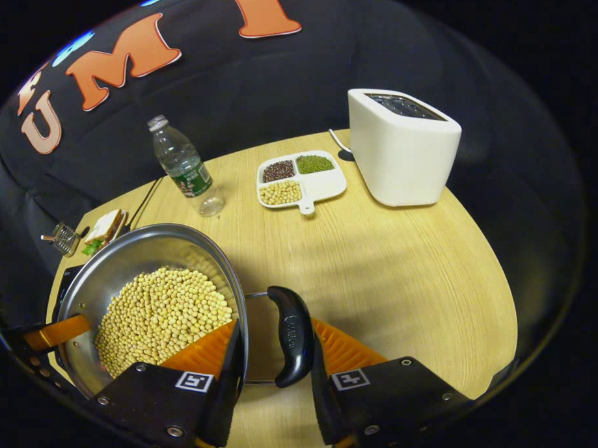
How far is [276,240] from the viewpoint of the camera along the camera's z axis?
0.990 feet

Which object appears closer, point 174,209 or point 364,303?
point 364,303

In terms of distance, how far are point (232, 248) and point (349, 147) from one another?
13.75 inches

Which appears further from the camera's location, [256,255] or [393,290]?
[256,255]

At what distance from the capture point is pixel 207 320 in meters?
0.171

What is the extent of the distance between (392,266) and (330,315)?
10.4cm

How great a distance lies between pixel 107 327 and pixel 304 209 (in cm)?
34.5

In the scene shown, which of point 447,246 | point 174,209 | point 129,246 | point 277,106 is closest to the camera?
point 129,246

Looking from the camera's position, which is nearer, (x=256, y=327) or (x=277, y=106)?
(x=256, y=327)

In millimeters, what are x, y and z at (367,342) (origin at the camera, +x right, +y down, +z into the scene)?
(81, 145, 186)

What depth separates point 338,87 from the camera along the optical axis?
1.503ft

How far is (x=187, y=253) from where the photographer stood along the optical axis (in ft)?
0.640

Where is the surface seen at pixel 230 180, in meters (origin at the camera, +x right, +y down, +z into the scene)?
(-0.149, -0.111, 0.436)

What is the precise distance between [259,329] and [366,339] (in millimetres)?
122

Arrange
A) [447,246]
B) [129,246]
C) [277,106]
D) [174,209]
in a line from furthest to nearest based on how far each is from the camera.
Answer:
[277,106] > [174,209] > [447,246] > [129,246]

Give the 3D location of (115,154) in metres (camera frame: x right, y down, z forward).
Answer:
(-0.568, -0.265, 0.433)

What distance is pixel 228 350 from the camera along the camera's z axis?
0.091 meters

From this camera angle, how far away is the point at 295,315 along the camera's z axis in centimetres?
10.9

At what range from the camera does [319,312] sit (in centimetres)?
22.0

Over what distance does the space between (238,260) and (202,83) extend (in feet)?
1.682

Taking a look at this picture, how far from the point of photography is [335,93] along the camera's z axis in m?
0.475

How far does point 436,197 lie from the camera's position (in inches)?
10.88

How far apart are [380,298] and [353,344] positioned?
0.454 ft
